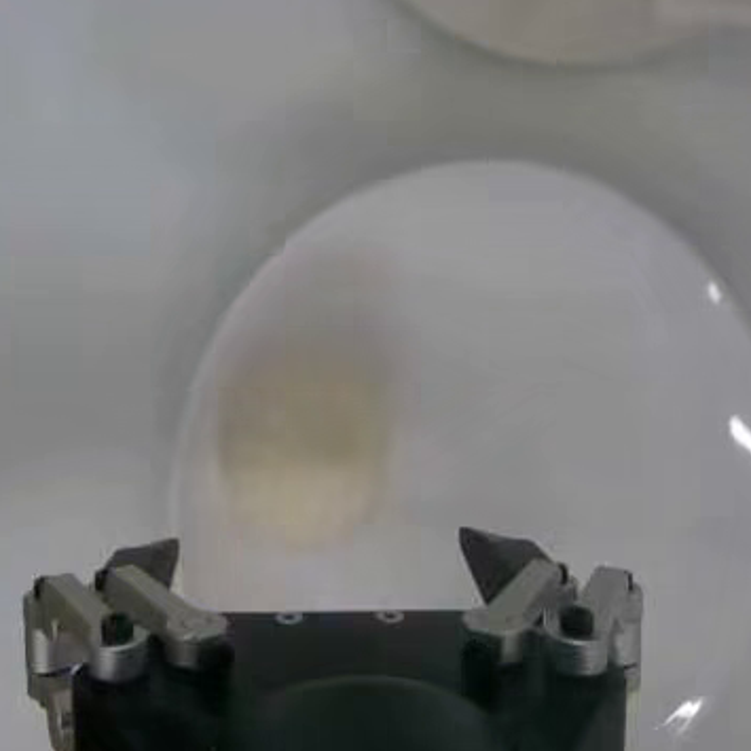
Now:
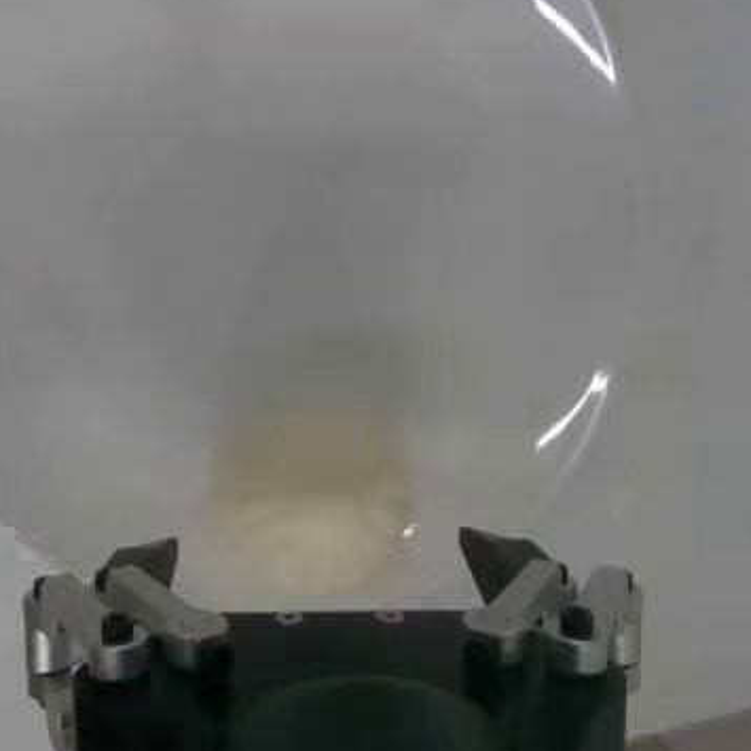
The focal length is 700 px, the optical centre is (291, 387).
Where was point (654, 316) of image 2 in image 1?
out of view
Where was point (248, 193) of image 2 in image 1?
[448, 458]
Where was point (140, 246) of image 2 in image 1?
[361, 497]
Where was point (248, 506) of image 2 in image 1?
hidden
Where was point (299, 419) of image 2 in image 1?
hidden
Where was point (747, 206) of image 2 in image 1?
out of view
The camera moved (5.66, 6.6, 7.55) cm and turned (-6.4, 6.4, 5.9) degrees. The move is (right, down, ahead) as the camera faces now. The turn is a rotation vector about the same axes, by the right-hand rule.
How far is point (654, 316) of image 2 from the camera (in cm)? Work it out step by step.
Match in image 1: out of view, so can't triangulate
Depth ≈ 34.2 cm
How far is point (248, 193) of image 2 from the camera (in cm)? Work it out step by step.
Match in image 1: (448, 458)
Lens distortion: small
Corrected for the turn = (448, 458) rotated by (6.4, -6.4, -5.9) degrees = (369, 367)
Disparity in y = 367 - 193 = 174 px
Pixels from centre = 367 - 387 = -20 px
Depth = (focal length * move down - pixels from centre * move ahead) / disparity = (700 * 6.6 - (-20) * 7.55) / 174 = (4620 - (-151)) / 174 = 4771 / 174 = 27.4 cm
